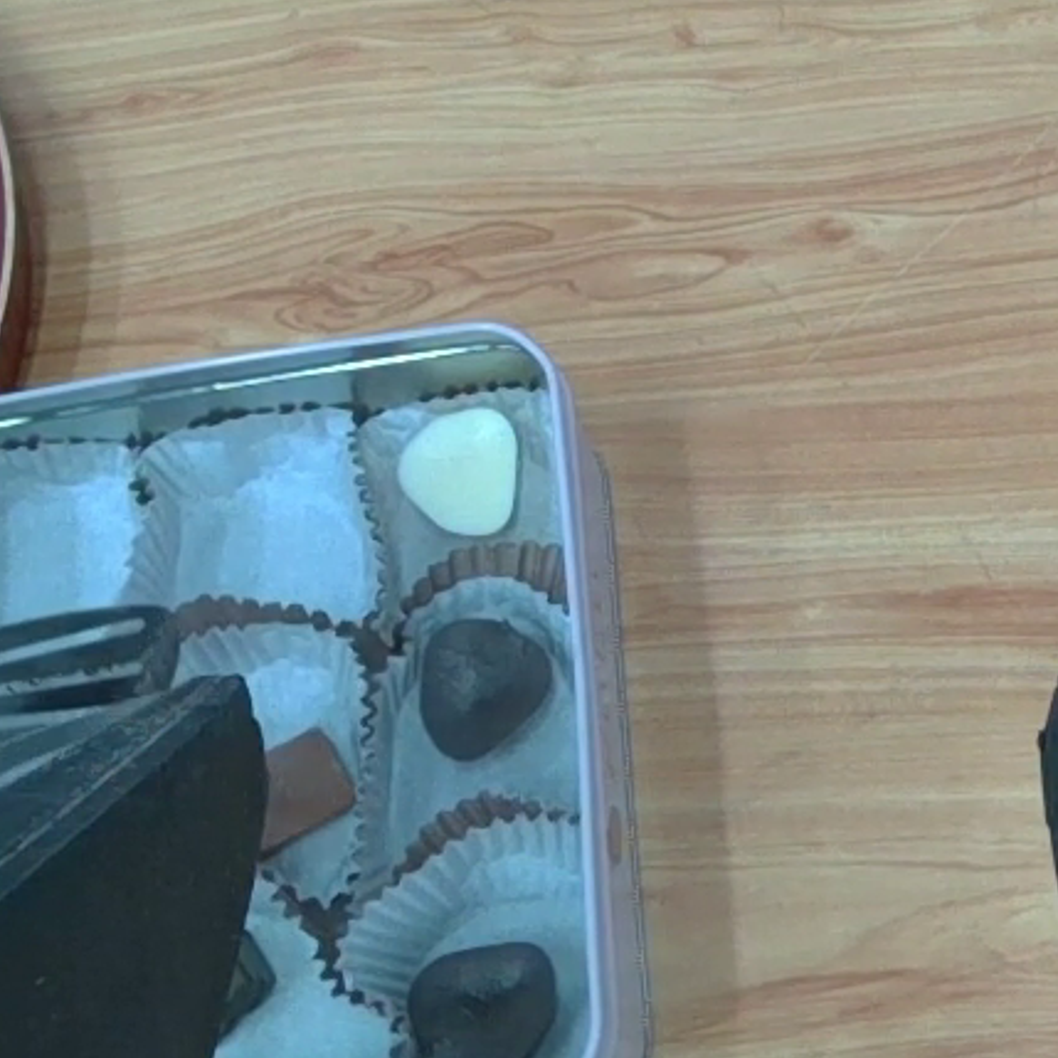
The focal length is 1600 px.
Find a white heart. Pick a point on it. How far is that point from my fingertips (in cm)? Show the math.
Where the fingertips would meet: pixel (645, 718), depth ≈ 14.9 cm
White heart: pixel (464, 472), depth ≈ 40.2 cm
Forward = object depth - fingertip depth = 40.2 - 14.9 = 25.3 cm
Right of the fingertips ≈ -4.7 cm
Down from the fingertips ≈ -3.3 cm
Straight-line distance = sqrt(forward^2 + right^2 + down^2) = sqrt(25.3^2 + (-4.7)^2 + (-3.3)^2) = 25.9 cm
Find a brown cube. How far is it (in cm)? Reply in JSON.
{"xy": [302, 783], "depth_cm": 38.0}
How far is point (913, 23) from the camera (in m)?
0.466
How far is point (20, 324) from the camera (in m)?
0.466
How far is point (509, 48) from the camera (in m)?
0.485
